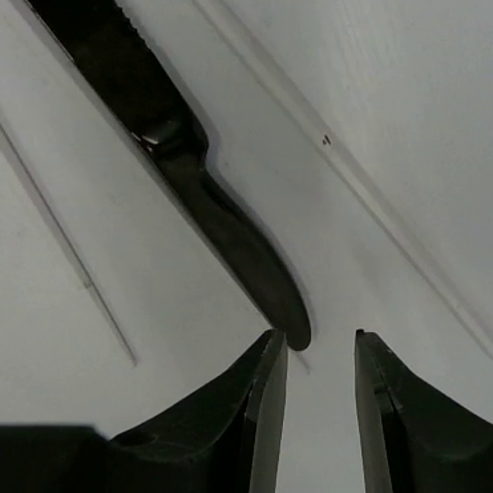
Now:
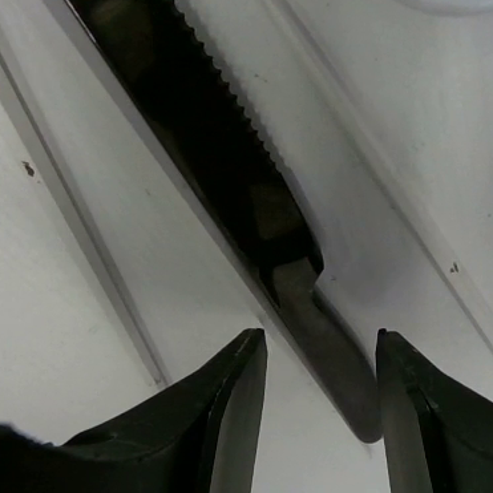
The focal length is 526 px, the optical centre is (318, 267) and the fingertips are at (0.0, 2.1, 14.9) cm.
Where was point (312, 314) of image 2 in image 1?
[208, 197]
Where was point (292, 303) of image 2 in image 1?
[186, 184]
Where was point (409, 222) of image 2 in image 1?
[276, 97]
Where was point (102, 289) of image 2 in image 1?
[20, 183]
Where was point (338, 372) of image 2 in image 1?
[247, 263]
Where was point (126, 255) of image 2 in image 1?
[36, 146]
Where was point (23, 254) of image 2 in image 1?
out of view
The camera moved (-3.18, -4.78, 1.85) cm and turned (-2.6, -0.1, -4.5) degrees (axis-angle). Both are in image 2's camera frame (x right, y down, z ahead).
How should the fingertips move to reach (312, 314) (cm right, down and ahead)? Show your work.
Same point in image 1: (208, 197)
Lens distortion: small
Without the rotation = (208, 197) rotated by (2.6, 0.1, 4.5) degrees = (215, 164)
Shift in y = 164 - 314 = -150 px
Pixels from centre = 164 - 267 = -103 px
Depth = (focal length * move down - pixels from centre * move ahead) / shift = (526 * (-4.78) - (-103) * 1.85) / (-150) = (-2514.28 - (-190.55)) / (-150) = -2323.73 / (-150) = 15.5 cm
Right of the camera = (x - centre x) * depth / focal length = (312 - 318) * 15.5 / 526 = -0.2 cm
Down from the camera = (y - centre y) * depth / focal length = (314 - 267) * 15.5 / 526 = 1.4 cm
Offset = (right, down, depth) - fingertips = (-0.2, 1.4, 15.5) - (0.0, 2.1, 14.9) = (-0.2, -0.7, 0.6) cm
Between the fingers? maybe
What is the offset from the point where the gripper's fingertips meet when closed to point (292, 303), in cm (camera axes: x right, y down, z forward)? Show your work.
Same point in image 1: (186, 184)
Lens distortion: small
Without the rotation = (186, 184) rotated by (2.6, 0.1, 4.5) degrees = (194, 149)
Shift in y = 149 - 303 = -154 px
Pixels from centre = 149 - 267 = -118 px
Depth = (focal length * move down - pixels from centre * move ahead) / shift = (526 * (-4.78) - (-118) * 1.85) / (-154) = (-2514.28 - (-218.3)) / (-154) = -2295.98 / (-154) = 14.9 cm
Right of the camera = (x - centre x) * depth / focal length = (292 - 318) * 14.9 / 526 = -0.7 cm
Down from the camera = (y - centre y) * depth / focal length = (303 - 267) * 14.9 / 526 = 1.0 cm
Offset = (right, down, depth) - fingertips = (-0.7, 1.0, 14.9) - (0.0, 2.1, 14.9) = (-0.7, -1.1, 0.0) cm
Between the fingers? maybe
